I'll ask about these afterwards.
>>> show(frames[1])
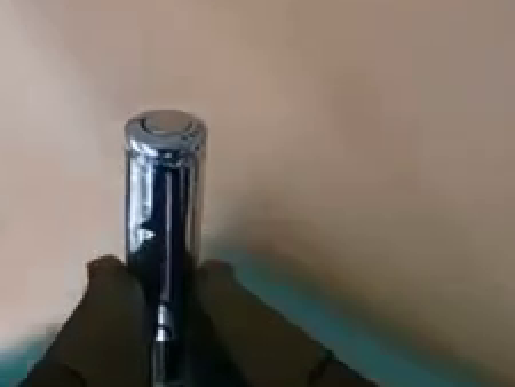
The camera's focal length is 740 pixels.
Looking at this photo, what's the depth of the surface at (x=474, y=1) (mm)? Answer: 147 mm
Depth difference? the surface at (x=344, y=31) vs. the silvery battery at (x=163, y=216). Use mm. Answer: 69 mm
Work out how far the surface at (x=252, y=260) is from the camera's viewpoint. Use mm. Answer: 219 mm
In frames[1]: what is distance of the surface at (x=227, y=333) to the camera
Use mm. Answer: 83 mm
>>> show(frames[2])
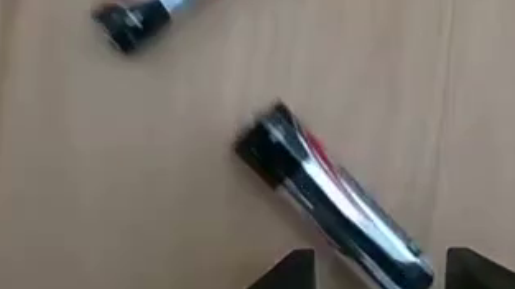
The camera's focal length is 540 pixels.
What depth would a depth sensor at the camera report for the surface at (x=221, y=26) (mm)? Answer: 121 mm
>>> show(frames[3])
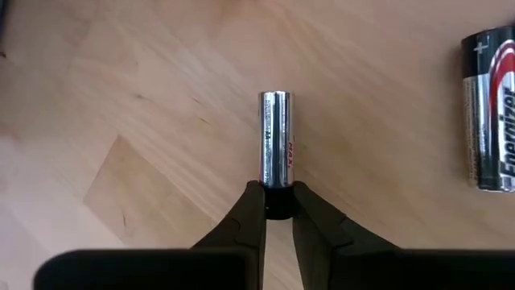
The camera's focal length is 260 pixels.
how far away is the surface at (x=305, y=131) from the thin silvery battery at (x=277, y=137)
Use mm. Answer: 11 mm
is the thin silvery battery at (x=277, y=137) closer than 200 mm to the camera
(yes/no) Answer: Yes
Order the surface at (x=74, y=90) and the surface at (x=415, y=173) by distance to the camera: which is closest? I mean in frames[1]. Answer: The surface at (x=415, y=173)
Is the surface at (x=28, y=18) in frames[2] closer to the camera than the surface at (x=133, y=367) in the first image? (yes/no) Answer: No
